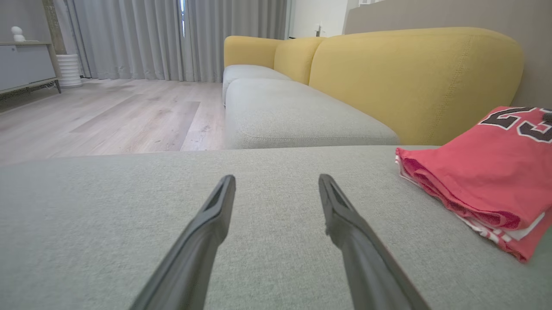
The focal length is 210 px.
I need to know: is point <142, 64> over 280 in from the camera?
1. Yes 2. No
2.
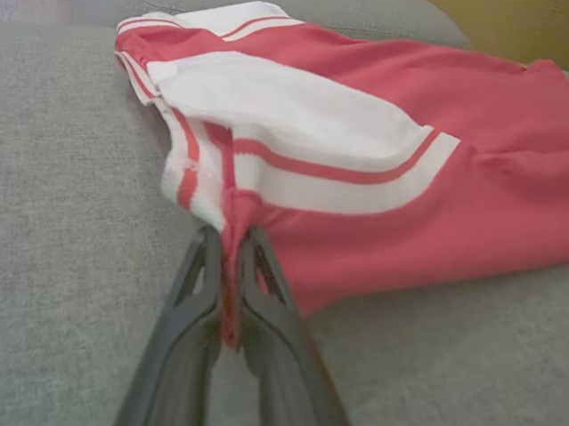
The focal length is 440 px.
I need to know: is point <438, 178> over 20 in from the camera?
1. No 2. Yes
1.
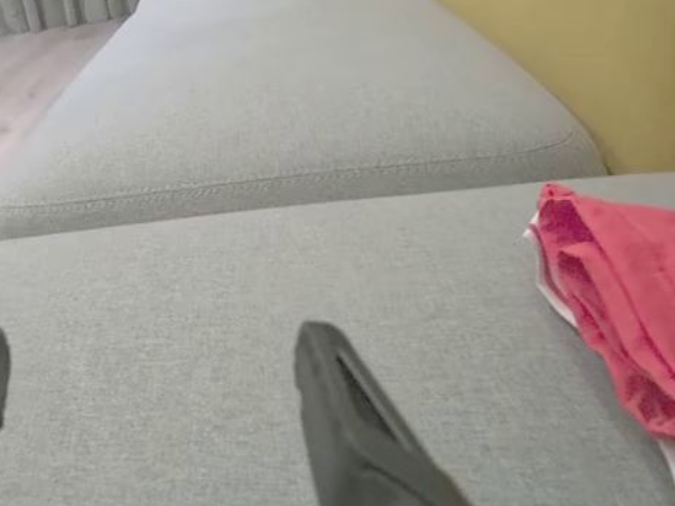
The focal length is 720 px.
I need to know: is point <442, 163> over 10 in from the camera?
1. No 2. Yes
2.
